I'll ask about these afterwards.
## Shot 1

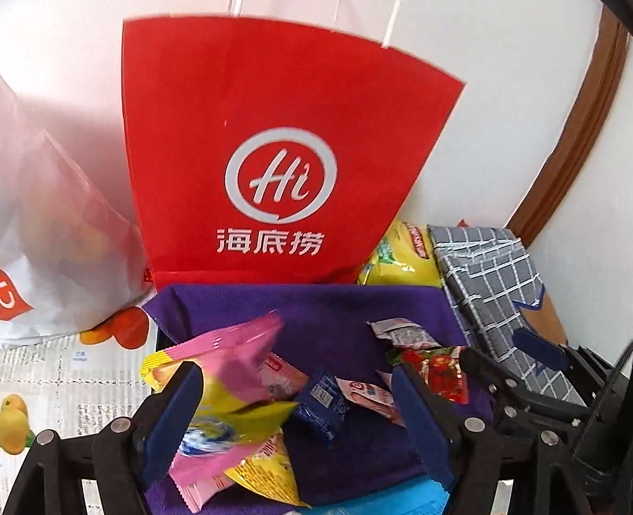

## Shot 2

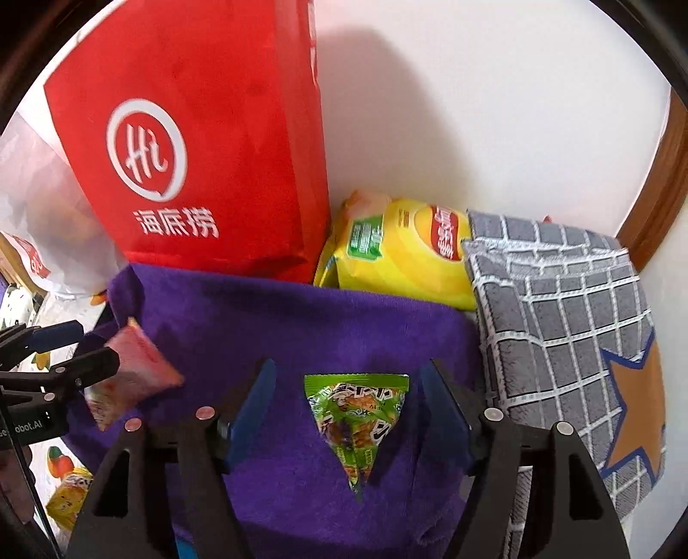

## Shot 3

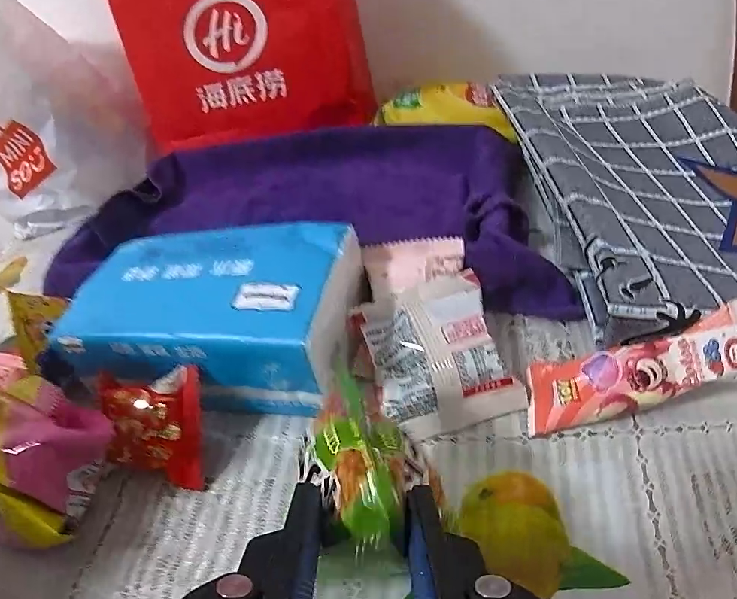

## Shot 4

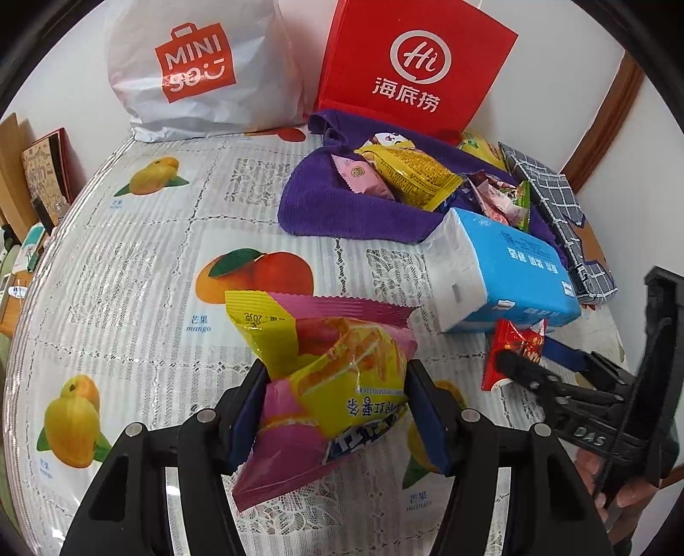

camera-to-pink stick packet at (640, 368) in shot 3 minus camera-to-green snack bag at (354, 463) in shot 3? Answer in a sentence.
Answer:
How much farther the pink stick packet at (640, 368) in shot 3 is than the green snack bag at (354, 463) in shot 3 from the camera: 0.065 m.
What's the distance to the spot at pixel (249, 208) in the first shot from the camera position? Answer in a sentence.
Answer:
Looking through the camera, the spot at pixel (249, 208) in the first shot is about 0.222 m away.
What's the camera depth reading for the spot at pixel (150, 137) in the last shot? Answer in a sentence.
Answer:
Along the camera's viewing axis, the spot at pixel (150, 137) in the last shot is 0.228 m out.
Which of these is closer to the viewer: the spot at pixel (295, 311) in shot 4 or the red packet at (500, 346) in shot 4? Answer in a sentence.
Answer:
Comparing how far the spot at pixel (295, 311) in shot 4 and the red packet at (500, 346) in shot 4 are from the camera, the nearer is the spot at pixel (295, 311) in shot 4.
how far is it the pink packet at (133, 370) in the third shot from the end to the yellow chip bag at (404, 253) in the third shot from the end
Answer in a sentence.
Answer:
From the pink packet at (133, 370) in the third shot from the end to the yellow chip bag at (404, 253) in the third shot from the end it is 0.236 m.
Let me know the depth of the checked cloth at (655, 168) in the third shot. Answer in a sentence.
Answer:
Measured from the camera, the checked cloth at (655, 168) in the third shot is 0.317 m away.
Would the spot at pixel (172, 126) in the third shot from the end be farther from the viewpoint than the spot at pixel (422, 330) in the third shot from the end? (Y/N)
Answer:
N
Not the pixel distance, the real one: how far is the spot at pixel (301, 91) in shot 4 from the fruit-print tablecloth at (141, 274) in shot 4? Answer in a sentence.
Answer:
The actual distance between the spot at pixel (301, 91) in shot 4 and the fruit-print tablecloth at (141, 274) in shot 4 is close to 0.311 m.
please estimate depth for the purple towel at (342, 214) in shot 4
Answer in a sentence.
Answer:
From the lens, the purple towel at (342, 214) in shot 4 is about 0.194 m away.
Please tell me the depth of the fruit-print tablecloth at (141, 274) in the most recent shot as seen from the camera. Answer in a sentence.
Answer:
The z-distance from the camera to the fruit-print tablecloth at (141, 274) in the most recent shot is 0.151 m.
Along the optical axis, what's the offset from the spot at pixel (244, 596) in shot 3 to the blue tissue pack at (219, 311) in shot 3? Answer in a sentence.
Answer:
The depth of the blue tissue pack at (219, 311) in shot 3 exceeds that of the spot at pixel (244, 596) in shot 3 by 0.124 m.
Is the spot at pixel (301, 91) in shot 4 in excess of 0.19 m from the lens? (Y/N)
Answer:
Y
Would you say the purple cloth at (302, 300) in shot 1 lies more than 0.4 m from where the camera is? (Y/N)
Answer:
N
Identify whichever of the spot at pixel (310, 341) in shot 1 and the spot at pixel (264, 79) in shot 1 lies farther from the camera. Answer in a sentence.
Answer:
Of the spot at pixel (310, 341) in shot 1 and the spot at pixel (264, 79) in shot 1, the camera is farther from the spot at pixel (310, 341) in shot 1.
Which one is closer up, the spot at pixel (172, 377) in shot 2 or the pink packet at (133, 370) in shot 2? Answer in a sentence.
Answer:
Measured from the camera, the closer of the spot at pixel (172, 377) in shot 2 and the pink packet at (133, 370) in shot 2 is the pink packet at (133, 370) in shot 2.
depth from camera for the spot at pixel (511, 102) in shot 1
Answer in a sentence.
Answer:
Measured from the camera, the spot at pixel (511, 102) in shot 1 is 0.336 m away.
